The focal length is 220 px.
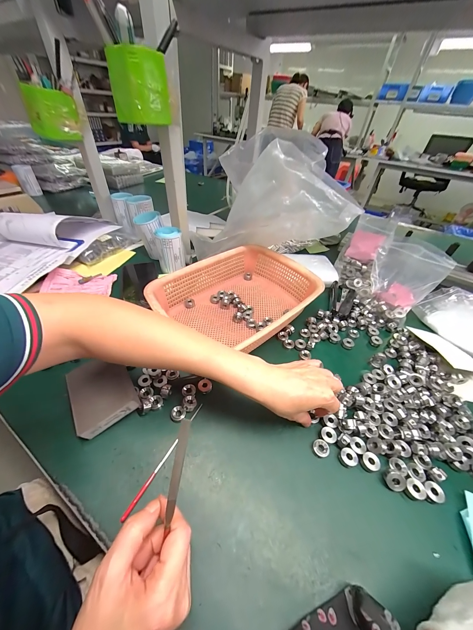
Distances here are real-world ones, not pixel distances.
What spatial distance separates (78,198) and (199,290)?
0.91 m

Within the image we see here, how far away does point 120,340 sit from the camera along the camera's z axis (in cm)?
21.2

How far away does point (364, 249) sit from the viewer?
0.47 metres

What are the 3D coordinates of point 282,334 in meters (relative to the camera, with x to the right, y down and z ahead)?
(0.086, 0.037, 0.415)

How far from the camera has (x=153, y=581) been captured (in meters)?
0.15

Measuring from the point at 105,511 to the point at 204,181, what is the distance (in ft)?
4.20

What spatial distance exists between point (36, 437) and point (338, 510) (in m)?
0.36

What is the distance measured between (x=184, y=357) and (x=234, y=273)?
0.34m

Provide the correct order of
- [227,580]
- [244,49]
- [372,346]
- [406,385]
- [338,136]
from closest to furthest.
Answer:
[227,580], [406,385], [372,346], [244,49], [338,136]

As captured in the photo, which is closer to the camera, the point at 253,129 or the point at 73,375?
the point at 73,375

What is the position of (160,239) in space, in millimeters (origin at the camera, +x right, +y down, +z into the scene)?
(-164, -164, 478)

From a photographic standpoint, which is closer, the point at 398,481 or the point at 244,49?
the point at 398,481

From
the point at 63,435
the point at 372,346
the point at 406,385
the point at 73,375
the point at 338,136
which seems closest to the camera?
the point at 63,435

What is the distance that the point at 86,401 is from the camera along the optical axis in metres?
0.29

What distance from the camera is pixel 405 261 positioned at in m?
0.44

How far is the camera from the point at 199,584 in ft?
0.65

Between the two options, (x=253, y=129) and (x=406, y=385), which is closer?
(x=406, y=385)

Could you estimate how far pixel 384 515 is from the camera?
0.24 metres

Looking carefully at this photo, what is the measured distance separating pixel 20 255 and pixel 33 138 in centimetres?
200.8

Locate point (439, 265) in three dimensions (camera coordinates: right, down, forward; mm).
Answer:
(348, -85, 379)

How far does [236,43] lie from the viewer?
0.51 metres

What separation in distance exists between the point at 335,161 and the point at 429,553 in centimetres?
272.2

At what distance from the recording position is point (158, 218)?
0.53 meters
